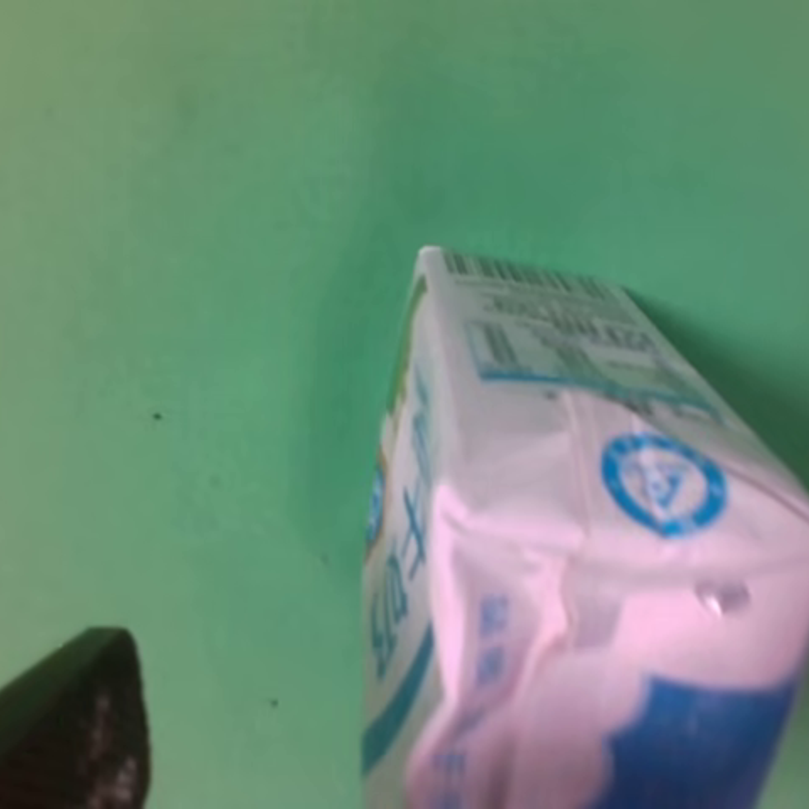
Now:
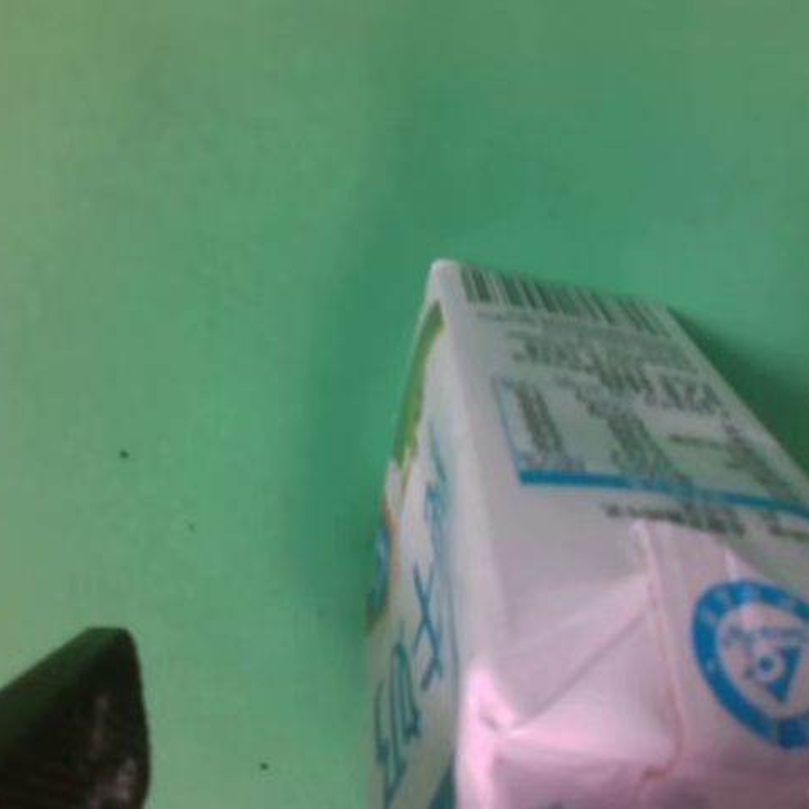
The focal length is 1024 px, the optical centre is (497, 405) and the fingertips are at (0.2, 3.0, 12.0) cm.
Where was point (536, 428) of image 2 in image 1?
[497, 350]
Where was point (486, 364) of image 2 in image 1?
[460, 311]
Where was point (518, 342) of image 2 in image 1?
[488, 299]
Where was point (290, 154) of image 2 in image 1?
[298, 158]
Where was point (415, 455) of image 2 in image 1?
[404, 399]
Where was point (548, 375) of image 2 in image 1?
[511, 320]
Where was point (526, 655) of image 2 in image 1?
[478, 476]
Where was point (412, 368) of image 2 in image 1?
[402, 331]
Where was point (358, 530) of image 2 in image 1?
[357, 486]
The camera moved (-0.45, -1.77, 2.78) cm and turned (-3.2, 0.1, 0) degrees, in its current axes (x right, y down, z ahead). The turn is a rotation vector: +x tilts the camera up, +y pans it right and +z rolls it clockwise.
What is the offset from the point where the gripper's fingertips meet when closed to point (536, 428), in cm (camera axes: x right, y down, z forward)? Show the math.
In image 1: (497, 350)
Lens distortion: small
Without the rotation = (497, 350) rotated by (3.2, -0.1, 0) degrees = (495, 292)
Disparity in y = 292 - 428 = -136 px
Pixels from centre = 292 - 405 = -113 px
Depth = (focal length × move down - pixels from centre × move ahead) / disparity = (1024 × (-1.77) - (-113) × 2.78) / (-136) = (-1812.48 - (-314.14)) / (-136) = -1498.34 / (-136) = 11.0 cm
Right of the camera = (x - centre x) × depth / focal length = (536 - 497) × 11.0 / 1024 = 0.4 cm
Down from the camera = (y - centre y) × depth / focal length = (428 - 405) × 11.0 / 1024 = 0.2 cm
From the fingertips = (right, down, depth) - fingertips = (0.4, 0.2, 11.0) - (0.2, 3.0, 12.0) = (0.2, -2.8, -1.0) cm
Is that point where the fingertips would close? no
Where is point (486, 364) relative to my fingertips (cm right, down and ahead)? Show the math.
In image 1: (460, 311)
Lens distortion: small
Without the rotation = (460, 311) rotated by (3.2, -0.1, 0) degrees = (458, 253)
Disparity in y = 253 - 364 = -111 px
Pixels from centre = 253 - 405 = -152 px
Depth = (focal length × move down - pixels from centre × move ahead) / disparity = (1024 × (-1.77) - (-152) × 2.78) / (-111) = (-1812.48 - (-422.56)) / (-111) = -1389.92 / (-111) = 12.5 cm
Right of the camera = (x - centre x) × depth / focal length = (486 - 497) × 12.5 / 1024 = -0.1 cm
Down from the camera = (y - centre y) × depth / focal length = (364 - 405) × 12.5 / 1024 = -0.5 cm
From the fingertips = (right, down, depth) - fingertips = (-0.1, -0.5, 12.5) - (0.2, 3.0, 12.0) = (-0.3, -3.5, 0.5) cm
Is that point where the fingertips would close? no
